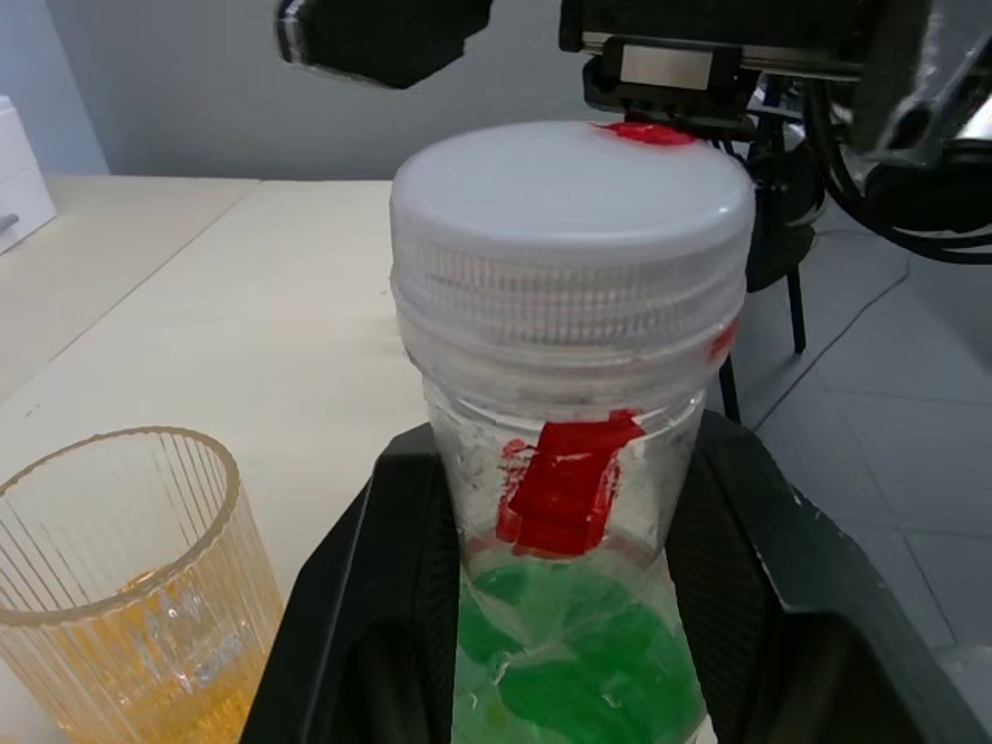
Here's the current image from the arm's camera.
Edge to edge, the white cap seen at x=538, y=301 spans 0.034 m.
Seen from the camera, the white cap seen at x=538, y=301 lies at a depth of 0.053 m.
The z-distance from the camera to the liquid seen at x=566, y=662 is 0.087 m.
